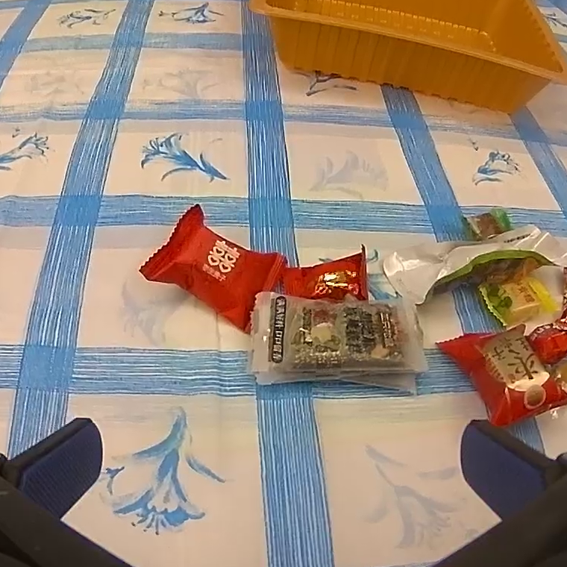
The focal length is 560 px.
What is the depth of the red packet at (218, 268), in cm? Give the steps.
True span ≈ 5.3 cm
Edges: (168, 239), (259, 292)
Apparent span = √((259 - 168)² + (292 - 239)²) = 105 px
Depth = focal length × true span / apparent span = 560 × 5.3 / 105 = 28.3 cm
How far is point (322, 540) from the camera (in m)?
0.222
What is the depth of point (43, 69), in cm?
42.2
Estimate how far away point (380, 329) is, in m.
0.268
